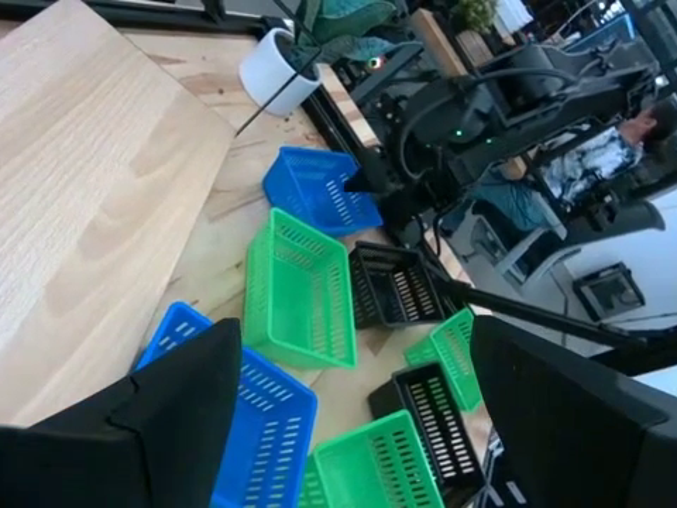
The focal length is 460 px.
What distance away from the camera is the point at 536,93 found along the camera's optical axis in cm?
50.2

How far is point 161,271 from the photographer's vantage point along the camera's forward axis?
358mm

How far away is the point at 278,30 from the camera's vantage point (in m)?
0.649

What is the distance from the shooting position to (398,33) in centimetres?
65.3

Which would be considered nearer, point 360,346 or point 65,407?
point 65,407

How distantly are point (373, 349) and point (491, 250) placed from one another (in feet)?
6.375

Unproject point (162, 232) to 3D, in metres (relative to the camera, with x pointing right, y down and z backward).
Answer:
(-0.148, -0.018, -0.377)

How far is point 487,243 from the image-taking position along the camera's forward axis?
7.837 feet

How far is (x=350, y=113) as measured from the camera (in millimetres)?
867

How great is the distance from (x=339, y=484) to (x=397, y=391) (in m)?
0.122

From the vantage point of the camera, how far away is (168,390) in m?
0.068

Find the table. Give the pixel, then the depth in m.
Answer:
(223, 226), 0.494 m

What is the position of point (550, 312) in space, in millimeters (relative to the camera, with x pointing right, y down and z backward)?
(329, 91, -726)

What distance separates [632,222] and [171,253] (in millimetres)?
2262

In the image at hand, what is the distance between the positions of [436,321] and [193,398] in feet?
1.988

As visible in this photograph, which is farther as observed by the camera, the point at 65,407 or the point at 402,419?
the point at 402,419

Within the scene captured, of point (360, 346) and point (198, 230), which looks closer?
point (198, 230)

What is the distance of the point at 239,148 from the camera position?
0.577 m
